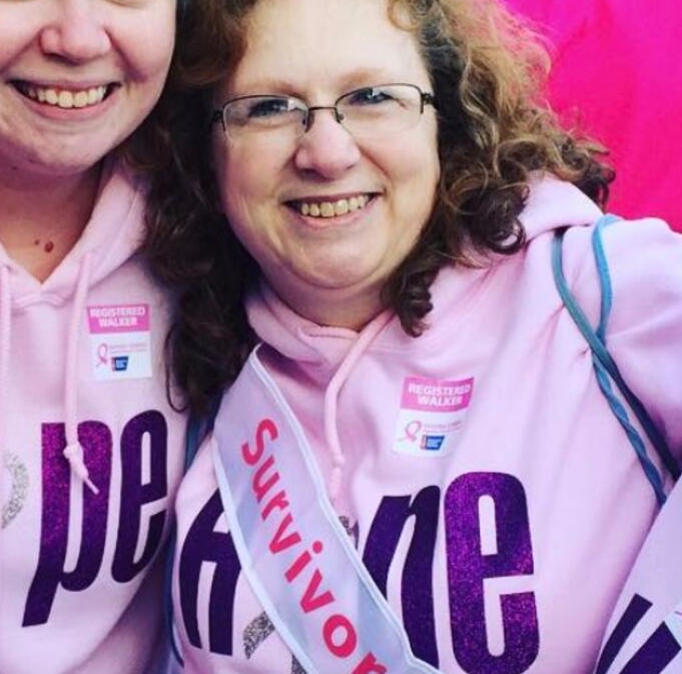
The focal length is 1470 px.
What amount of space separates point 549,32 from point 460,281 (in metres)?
1.18

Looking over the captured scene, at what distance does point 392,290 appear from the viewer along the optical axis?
2053 millimetres

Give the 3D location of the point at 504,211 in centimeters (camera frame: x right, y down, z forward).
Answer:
(23, -17, 205)

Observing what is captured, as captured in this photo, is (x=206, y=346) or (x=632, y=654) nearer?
(x=632, y=654)

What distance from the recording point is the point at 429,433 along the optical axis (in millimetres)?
1951

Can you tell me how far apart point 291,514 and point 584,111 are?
4.70 ft

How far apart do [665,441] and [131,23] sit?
0.93 m

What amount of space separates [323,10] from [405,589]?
81 cm

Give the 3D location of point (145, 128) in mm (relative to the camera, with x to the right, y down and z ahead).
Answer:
(-294, -315, 2233)

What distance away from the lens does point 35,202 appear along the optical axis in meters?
2.20

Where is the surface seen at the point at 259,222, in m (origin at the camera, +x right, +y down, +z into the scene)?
(-0.11, -0.16, 2.05)

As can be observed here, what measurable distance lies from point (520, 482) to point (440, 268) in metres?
0.35

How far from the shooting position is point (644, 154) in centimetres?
307

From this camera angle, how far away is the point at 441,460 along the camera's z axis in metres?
1.92

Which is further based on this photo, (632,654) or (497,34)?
(497,34)

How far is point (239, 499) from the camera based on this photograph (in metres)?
2.05

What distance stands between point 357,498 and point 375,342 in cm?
23

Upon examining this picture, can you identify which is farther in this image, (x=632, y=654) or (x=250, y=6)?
(x=250, y=6)

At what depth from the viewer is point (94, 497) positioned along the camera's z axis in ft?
6.95

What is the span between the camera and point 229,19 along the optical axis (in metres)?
2.10

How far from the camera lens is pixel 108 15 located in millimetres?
2061
